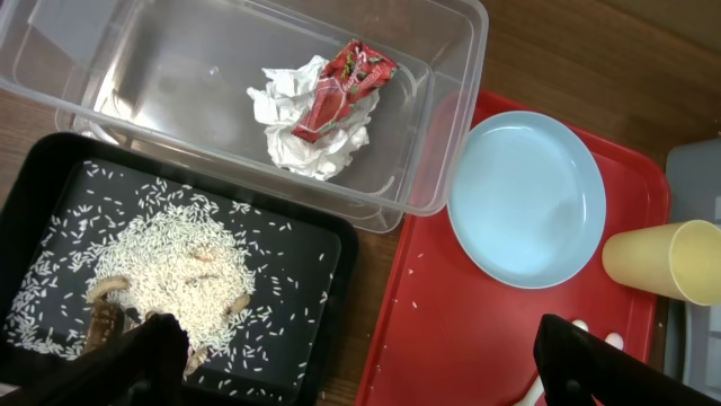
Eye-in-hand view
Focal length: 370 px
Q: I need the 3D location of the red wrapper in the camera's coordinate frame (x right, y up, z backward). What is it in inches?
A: (0.1, 5.1, -13.9)
